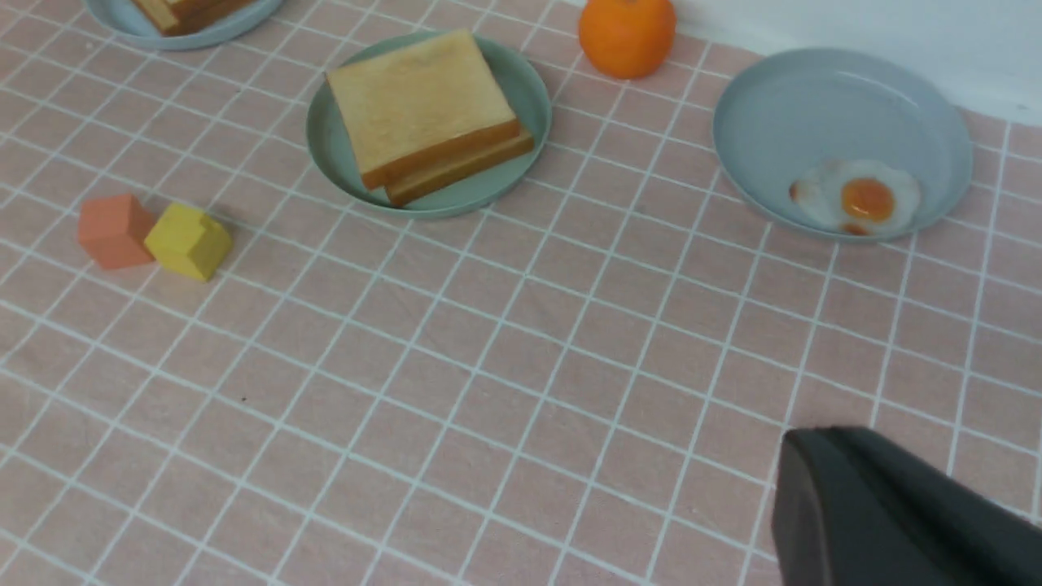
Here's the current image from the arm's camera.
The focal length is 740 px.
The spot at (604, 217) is 0 inches above the work surface.
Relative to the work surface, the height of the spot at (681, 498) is 0 inches.
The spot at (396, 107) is 2 inches above the work surface.
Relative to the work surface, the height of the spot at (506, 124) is 2 inches.
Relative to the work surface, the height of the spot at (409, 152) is 2 inches.
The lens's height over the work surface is 17 inches.
